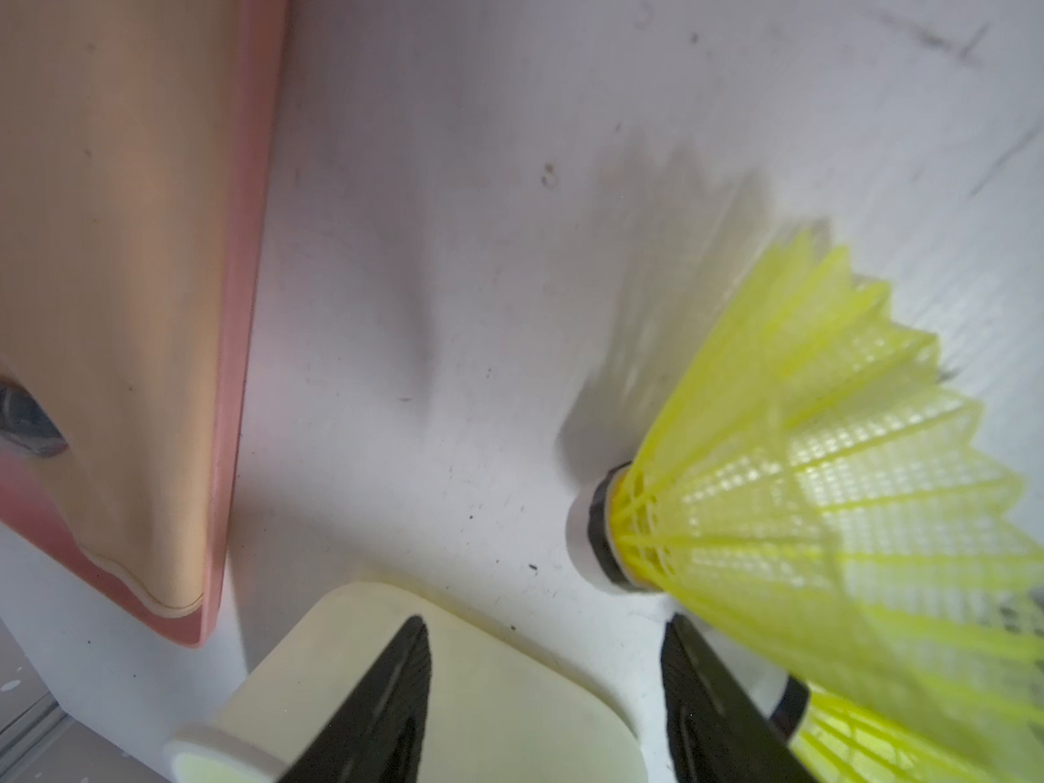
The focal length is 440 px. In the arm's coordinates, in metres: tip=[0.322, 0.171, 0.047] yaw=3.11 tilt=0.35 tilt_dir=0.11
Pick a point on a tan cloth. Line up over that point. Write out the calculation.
Tan cloth: pixel (72, 96)
Spot straight below the gripper: (586, 514)
Error right in the picture ~ -0.130 m
Error up in the picture ~ 0.096 m
Picture right, in the arm's axes = (cos(yaw), sin(yaw)) = (cos(3.11), sin(3.11)) = (-1.000, 0.032)
Picture up, in the arm's axes = (-sin(yaw), cos(yaw)) = (-0.032, -1.000)
Move = error right * picture right + error up * picture up = -0.130 * (-1.000, 0.032) + 0.096 * (-0.032, -1.000) = (0.127, -0.100) m
New position = tip + move = (0.322, 0.171) + (0.127, -0.100) = (0.449, 0.071) m
Distance to move = sqrt(0.127**2 + (-0.100)**2) = 0.162 m
Lined up to begin with (within 0.02 m)? 0.162 >= 0.02, so no
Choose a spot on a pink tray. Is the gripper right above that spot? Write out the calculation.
Pink tray: pixel (25, 509)
Spot straight below the gripper: (586, 514)
Error right in the picture ~ -0.310 m
Error up in the picture ~ -0.085 m
Picture right, in the arm's axes = (cos(yaw), sin(yaw)) = (cos(3.11), sin(3.11)) = (-1.000, 0.032)
Picture up, in the arm's axes = (-sin(yaw), cos(yaw)) = (-0.032, -1.000)
Move = error right * picture right + error up * picture up = -0.310 * (-1.000, 0.032) + (-0.085) * (-0.032, -1.000) = (0.313, 0.075) m
New position = tip + move = (0.322, 0.171) + (0.313, 0.075) = (0.635, 0.246) m
Distance to move = sqrt(0.313**2 + 0.075**2) = 0.322 m
Lined up (within 0.02 m)? 0.322 >= 0.02, so no
